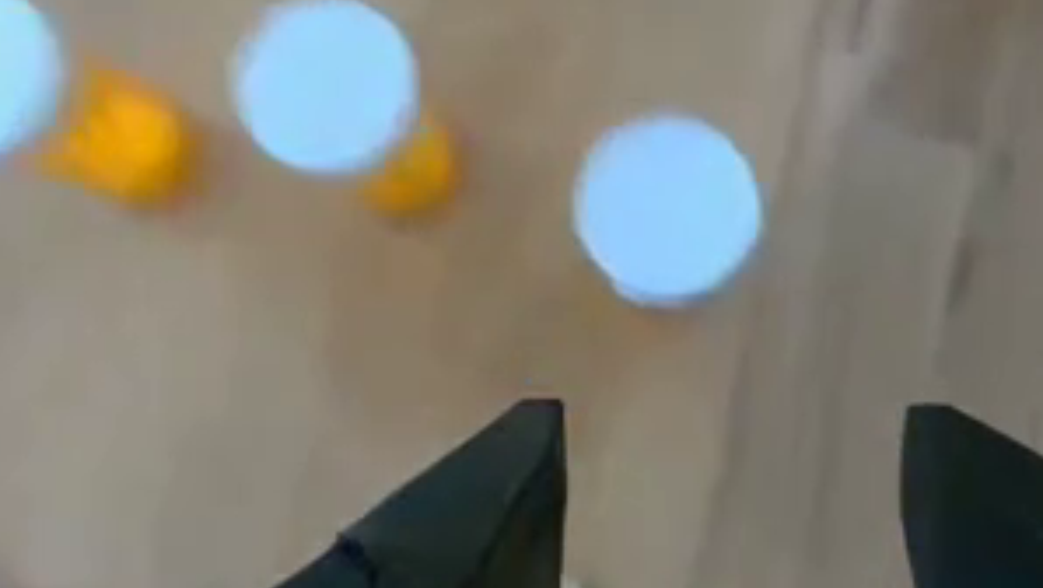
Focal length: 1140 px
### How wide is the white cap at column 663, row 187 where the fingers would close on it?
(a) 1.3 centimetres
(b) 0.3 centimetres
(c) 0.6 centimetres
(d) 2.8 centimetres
d

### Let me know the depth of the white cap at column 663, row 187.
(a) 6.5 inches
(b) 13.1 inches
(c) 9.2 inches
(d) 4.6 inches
a

